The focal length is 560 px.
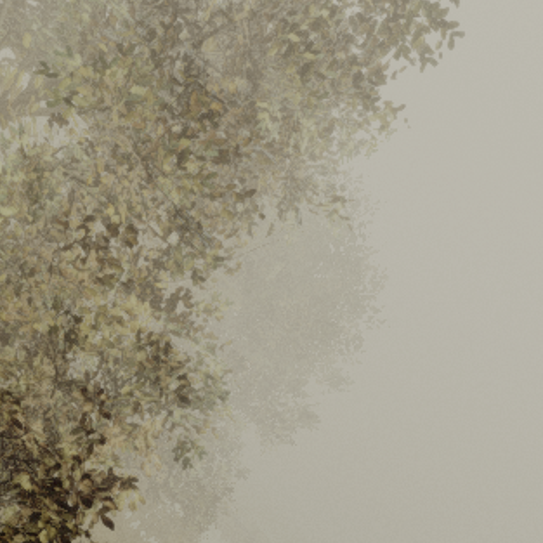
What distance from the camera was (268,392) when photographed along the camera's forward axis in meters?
23.6

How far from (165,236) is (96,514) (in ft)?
10.9

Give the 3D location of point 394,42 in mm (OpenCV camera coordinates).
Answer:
(1103, -2125, 5882)

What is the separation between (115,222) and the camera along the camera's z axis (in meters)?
4.66

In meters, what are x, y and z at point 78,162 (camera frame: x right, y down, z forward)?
(-2.24, -1.22, 6.31)

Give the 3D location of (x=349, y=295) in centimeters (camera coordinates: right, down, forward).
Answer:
(272, 105, 2133)

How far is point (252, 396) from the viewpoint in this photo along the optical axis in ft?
77.5

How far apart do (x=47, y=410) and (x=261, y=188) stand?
5.50 m

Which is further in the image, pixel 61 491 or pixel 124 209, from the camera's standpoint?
pixel 124 209

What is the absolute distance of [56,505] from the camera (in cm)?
438

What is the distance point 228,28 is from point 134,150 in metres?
2.52

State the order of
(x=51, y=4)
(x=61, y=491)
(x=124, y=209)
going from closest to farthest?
(x=61, y=491)
(x=124, y=209)
(x=51, y=4)

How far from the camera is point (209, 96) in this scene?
14.6 ft

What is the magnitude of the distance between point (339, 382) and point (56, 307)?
69.8 feet

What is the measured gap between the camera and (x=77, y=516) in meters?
4.19

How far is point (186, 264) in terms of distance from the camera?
605cm

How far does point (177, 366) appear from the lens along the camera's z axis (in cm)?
519

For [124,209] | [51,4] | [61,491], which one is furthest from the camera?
[51,4]

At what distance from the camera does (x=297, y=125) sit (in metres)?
6.64

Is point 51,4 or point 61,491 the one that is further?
point 51,4

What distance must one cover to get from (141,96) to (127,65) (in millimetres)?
495

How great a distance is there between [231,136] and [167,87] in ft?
2.35
